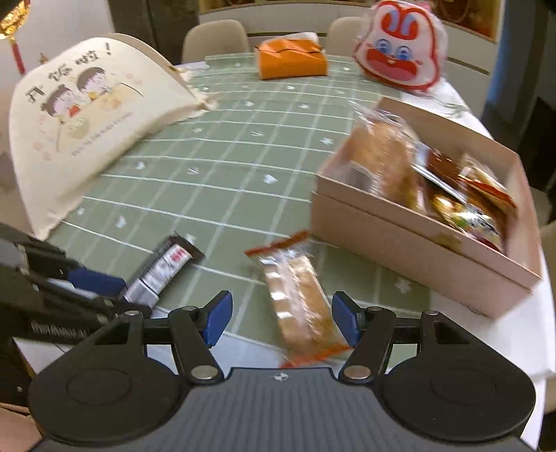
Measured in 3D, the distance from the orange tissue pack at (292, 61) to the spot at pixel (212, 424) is 60cm.
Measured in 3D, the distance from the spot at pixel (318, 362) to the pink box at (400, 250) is 10cm.
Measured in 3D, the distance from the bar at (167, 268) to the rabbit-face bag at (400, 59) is 56cm.
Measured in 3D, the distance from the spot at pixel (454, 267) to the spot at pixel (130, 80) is 51cm.
